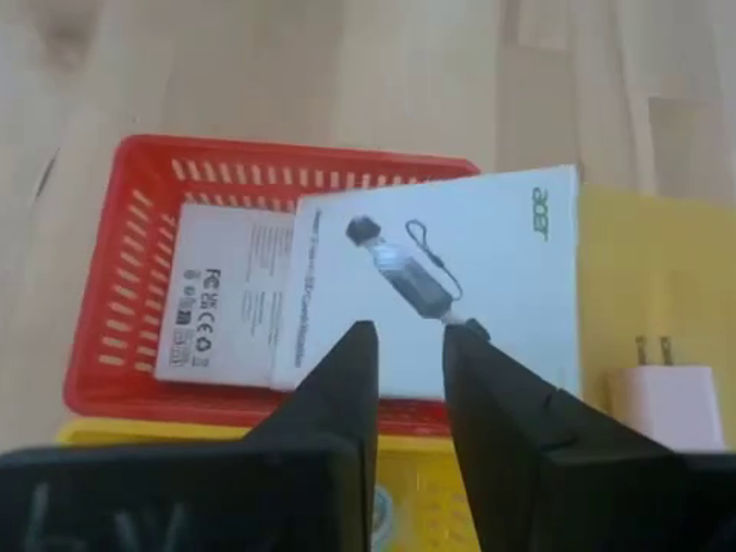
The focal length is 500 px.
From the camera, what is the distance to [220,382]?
0.220 meters

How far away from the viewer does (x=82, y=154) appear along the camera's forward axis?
0.264 meters

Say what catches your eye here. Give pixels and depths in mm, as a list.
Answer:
- white printed packet (445, 284): 192 mm
- pink plug-shaped cube (663, 402): 224 mm
- red basket (123, 276): 202 mm
- yellow tray (713, 292): 269 mm

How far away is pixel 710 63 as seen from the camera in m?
0.317

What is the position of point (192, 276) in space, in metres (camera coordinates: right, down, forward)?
(-0.082, 0.000, 0.232)

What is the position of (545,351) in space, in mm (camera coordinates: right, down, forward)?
(61, 26, 172)

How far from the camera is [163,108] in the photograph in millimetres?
276

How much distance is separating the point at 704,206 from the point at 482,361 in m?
0.268

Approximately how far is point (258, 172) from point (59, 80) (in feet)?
0.482

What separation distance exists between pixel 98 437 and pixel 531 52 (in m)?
0.307

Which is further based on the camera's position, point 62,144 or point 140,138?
point 62,144

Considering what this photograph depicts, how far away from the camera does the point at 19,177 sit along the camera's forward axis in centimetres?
25.7

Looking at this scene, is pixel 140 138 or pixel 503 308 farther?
pixel 140 138

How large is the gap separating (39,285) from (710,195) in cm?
36.7

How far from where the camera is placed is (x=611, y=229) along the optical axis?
27.6 cm

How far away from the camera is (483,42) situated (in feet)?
1.009

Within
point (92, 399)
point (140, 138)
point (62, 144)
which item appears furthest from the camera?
point (62, 144)

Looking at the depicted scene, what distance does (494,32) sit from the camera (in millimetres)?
310
